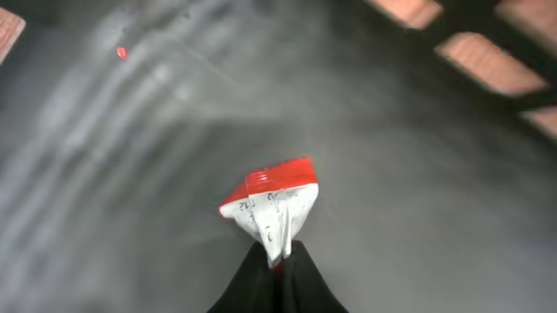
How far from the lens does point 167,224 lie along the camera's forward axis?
0.110 metres

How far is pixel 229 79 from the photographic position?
0.359ft

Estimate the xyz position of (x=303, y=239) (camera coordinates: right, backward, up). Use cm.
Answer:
(0.9, -11.1, -3.2)

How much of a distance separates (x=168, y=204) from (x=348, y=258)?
7.4cm

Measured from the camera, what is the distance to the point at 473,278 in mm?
113

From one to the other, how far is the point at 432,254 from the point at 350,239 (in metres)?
0.034

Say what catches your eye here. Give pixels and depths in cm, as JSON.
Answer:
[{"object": "red-and-white packet", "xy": [271, 204], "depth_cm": 9.0}]

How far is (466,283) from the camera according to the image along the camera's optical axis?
113 millimetres

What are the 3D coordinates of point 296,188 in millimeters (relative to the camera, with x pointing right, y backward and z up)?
(6, -93, -10)

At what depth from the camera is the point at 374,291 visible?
113 millimetres

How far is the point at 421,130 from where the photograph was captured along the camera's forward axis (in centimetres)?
11.1

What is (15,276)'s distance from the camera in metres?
0.110

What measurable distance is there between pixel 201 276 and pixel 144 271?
0.023 meters

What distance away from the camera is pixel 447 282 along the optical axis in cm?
11.3
